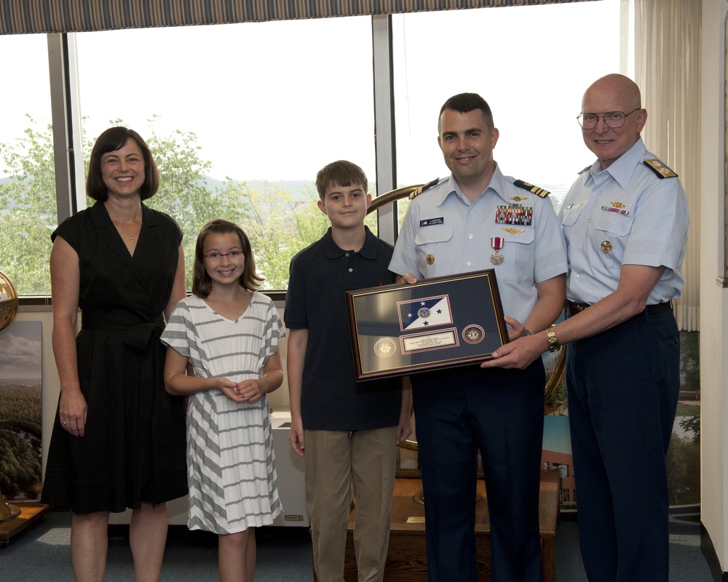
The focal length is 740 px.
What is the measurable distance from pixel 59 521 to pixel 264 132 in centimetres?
214

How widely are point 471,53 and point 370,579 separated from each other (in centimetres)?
235

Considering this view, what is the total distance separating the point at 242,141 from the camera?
11.8 ft

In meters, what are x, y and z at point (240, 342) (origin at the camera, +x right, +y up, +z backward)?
(-0.38, -0.16, -2.27)

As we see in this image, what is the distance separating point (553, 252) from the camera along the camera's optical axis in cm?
209

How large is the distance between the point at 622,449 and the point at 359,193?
3.44ft

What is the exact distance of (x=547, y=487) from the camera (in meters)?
3.06

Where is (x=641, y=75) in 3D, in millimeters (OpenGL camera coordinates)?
(1181, 921, -3176)

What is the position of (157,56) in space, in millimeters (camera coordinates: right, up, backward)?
(-1006, 1145, -3631)

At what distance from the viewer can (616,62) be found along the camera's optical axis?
3354mm

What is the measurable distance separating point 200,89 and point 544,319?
2.28 meters

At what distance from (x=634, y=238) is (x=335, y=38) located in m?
2.08

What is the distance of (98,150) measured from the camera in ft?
7.51

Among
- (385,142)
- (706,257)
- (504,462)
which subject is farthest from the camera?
(385,142)

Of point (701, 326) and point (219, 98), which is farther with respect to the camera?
point (219, 98)

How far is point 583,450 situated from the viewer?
2189 mm

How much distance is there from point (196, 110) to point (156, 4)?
50 centimetres

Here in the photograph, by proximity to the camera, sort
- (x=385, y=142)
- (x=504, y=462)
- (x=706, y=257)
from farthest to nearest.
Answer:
1. (x=385, y=142)
2. (x=706, y=257)
3. (x=504, y=462)

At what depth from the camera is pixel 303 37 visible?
3.55m

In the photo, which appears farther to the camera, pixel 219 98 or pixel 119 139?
pixel 219 98

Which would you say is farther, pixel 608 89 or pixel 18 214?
pixel 18 214

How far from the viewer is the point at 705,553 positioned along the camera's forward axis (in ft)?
9.78

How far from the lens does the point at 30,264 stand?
3.81 meters
